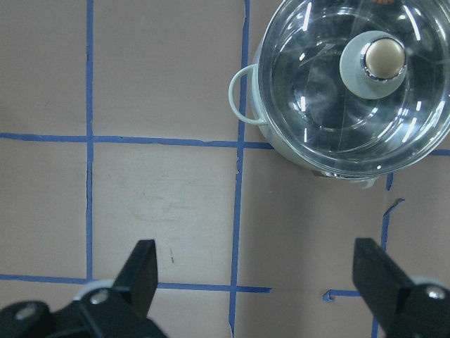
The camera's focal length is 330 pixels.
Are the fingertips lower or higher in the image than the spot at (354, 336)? higher
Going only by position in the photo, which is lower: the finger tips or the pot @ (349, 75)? the finger tips
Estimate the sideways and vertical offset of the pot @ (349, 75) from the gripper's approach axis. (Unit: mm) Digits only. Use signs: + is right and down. (106, -94)
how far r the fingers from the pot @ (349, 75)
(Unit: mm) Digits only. 249
